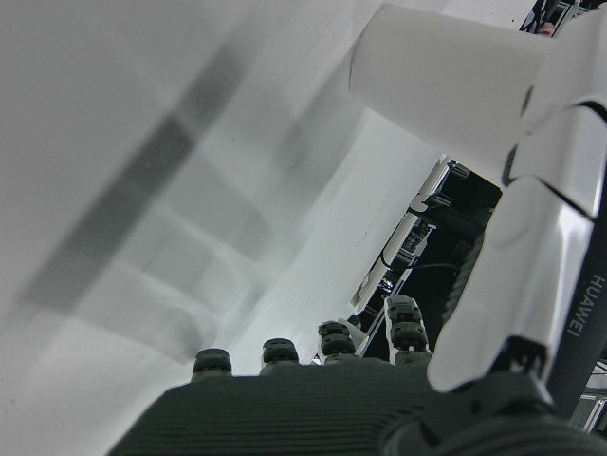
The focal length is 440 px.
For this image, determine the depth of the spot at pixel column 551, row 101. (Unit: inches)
About 4.1 in from the camera.
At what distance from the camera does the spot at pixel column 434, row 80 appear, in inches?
Somewhere near 7.1 in.
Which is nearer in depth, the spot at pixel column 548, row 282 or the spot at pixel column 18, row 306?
the spot at pixel column 548, row 282
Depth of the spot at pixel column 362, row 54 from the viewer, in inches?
7.9 in from the camera.
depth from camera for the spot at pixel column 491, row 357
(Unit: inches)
It's about 3.2 in away.
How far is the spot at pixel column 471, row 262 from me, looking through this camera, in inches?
Depth: 3.8 in.
